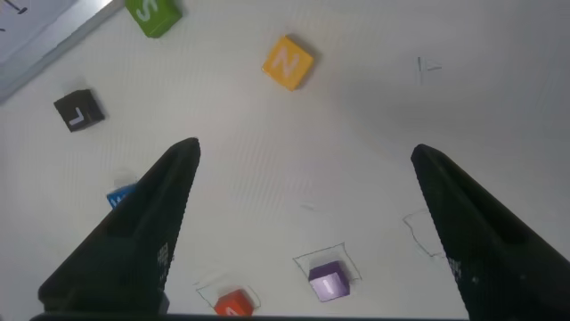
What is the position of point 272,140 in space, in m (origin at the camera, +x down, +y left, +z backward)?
(-0.020, 0.009, -0.248)

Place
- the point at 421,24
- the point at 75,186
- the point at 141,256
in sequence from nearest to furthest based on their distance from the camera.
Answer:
the point at 141,256 → the point at 421,24 → the point at 75,186

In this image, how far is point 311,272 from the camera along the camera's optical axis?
0.28 metres

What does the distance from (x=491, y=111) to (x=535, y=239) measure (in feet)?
0.56

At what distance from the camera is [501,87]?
0.675ft

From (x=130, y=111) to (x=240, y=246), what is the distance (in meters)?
0.17

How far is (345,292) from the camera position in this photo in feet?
0.89

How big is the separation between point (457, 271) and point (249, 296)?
0.855 feet

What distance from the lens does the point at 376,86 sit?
0.22m

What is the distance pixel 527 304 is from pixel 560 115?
0.21 metres

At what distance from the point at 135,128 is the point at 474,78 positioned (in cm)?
28.3

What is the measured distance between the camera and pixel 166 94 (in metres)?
0.25

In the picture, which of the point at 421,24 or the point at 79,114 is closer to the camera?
the point at 421,24

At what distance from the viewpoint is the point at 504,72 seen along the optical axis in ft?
0.66

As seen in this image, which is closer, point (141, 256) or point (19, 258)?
point (141, 256)

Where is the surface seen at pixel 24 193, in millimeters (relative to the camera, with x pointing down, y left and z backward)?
(33, 288, -319)

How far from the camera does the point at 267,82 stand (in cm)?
23.3

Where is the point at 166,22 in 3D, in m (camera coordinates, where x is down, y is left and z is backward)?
(-0.107, 0.088, -0.218)

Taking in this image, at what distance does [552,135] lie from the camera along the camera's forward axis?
21.1cm

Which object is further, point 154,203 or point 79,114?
point 79,114

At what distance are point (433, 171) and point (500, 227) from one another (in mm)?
30

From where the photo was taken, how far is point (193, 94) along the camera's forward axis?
247 mm

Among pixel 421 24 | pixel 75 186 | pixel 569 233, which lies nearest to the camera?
pixel 421 24
